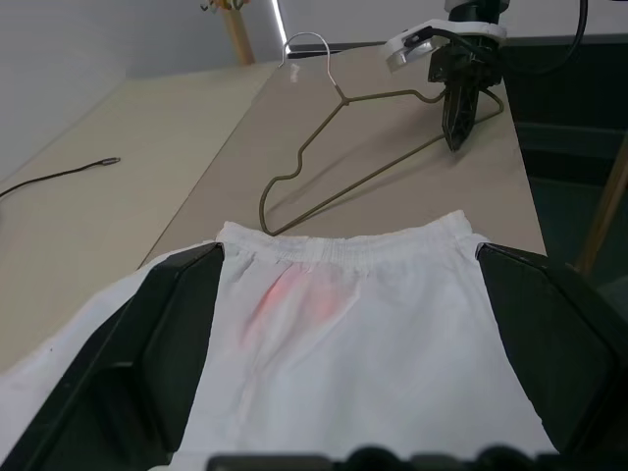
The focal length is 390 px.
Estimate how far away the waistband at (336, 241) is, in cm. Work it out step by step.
Actual size ≈ 21.1 cm
Endpoints: (240, 247), (465, 235)
Size in the image = √((465 - 240)² + (247 - 235)²) = 225 px
Depth = focal length · actual size / size in the image = 390 · 21.1 / 225 = 36.6 cm
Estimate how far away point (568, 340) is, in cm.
6.9
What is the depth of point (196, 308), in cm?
8.2
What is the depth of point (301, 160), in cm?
49.0
